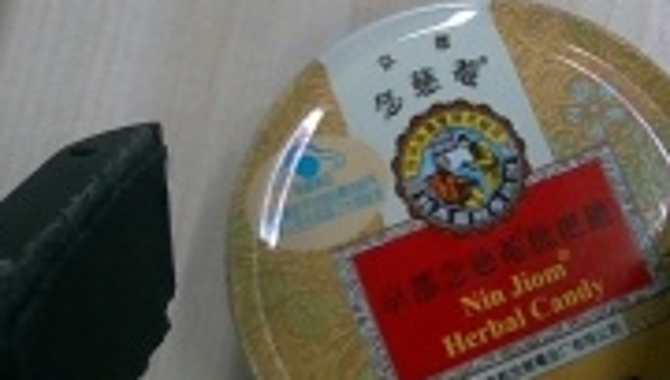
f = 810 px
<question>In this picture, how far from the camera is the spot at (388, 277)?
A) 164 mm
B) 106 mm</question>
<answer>B</answer>
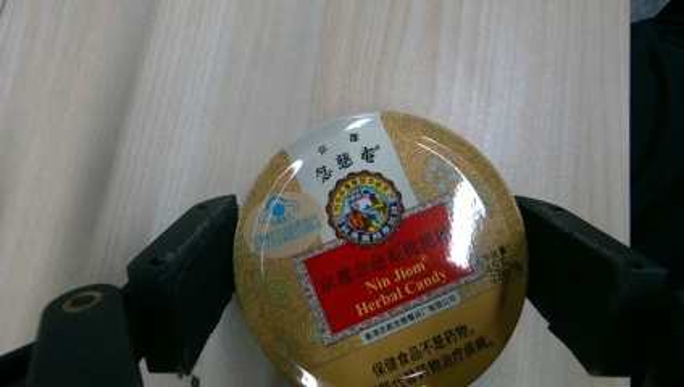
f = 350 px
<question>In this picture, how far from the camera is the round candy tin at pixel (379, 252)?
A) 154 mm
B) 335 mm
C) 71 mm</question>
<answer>C</answer>
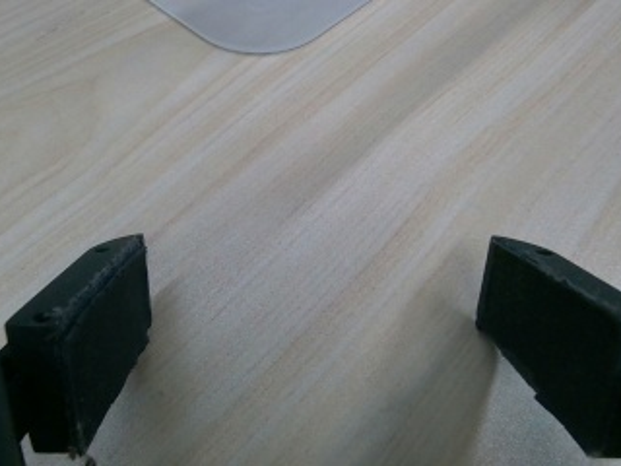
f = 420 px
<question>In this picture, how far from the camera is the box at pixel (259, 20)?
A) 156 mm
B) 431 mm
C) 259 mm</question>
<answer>A</answer>
